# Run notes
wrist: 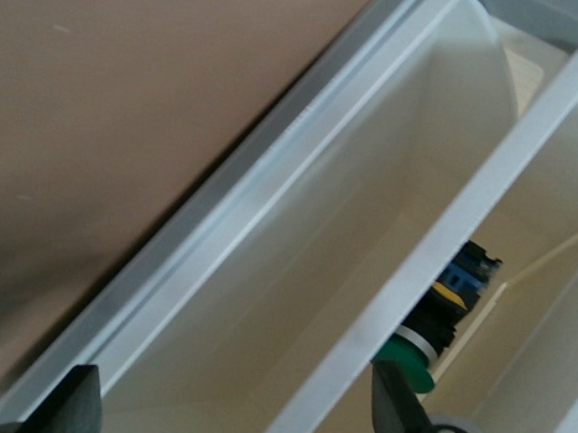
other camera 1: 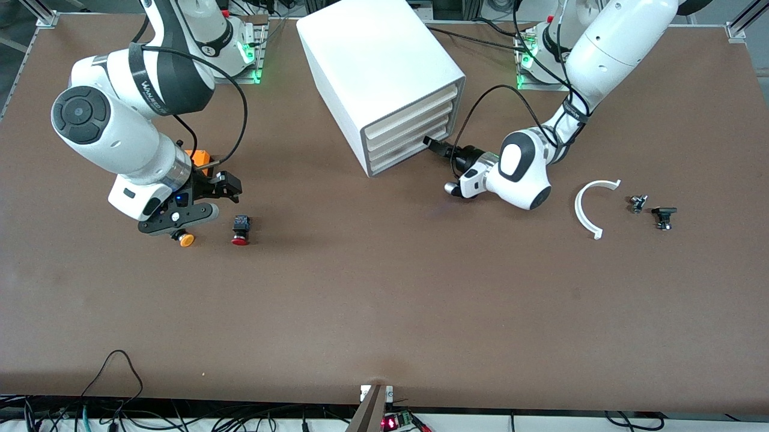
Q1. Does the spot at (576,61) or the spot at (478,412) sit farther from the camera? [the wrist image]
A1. The spot at (478,412)

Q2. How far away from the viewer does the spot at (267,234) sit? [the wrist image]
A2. 232mm

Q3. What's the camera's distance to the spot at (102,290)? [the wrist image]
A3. 197mm

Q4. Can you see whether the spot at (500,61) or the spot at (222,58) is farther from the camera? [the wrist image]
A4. The spot at (500,61)

